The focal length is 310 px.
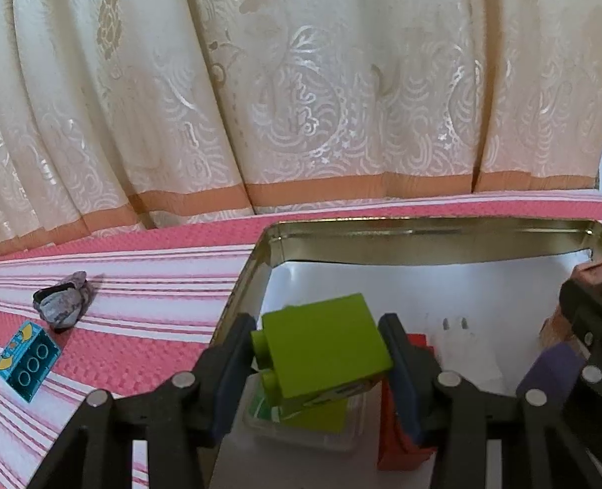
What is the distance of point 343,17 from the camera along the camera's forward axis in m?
0.220

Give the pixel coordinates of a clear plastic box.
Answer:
(305, 432)

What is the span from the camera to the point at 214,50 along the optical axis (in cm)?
25.6

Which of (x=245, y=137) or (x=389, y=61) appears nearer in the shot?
(x=389, y=61)

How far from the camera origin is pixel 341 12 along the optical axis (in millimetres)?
217

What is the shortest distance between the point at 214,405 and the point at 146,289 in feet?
0.743

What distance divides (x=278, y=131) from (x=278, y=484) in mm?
297

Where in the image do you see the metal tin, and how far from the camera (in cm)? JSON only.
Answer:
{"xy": [424, 228], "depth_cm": 21.0}

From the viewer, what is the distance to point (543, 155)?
29.4 centimetres

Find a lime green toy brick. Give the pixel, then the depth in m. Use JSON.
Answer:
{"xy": [325, 352], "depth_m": 0.094}

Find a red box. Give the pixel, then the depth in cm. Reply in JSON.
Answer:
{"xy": [399, 447], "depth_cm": 9.6}

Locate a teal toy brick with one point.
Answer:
[28, 365]

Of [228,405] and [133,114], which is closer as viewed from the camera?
[228,405]

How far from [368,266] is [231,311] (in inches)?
4.58

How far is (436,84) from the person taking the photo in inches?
10.27

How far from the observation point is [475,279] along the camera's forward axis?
204 millimetres

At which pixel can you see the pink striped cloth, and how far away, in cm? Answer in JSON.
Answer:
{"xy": [150, 282], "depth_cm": 26.8}

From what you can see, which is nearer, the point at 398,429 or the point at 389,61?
the point at 398,429

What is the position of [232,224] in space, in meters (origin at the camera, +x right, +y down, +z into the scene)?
(-0.076, -0.022, 0.336)

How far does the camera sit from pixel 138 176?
343mm

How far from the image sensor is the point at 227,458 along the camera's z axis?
122 mm

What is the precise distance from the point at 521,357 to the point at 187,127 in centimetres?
34.8

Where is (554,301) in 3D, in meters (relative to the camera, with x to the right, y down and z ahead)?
(0.191, 0.044, 0.169)
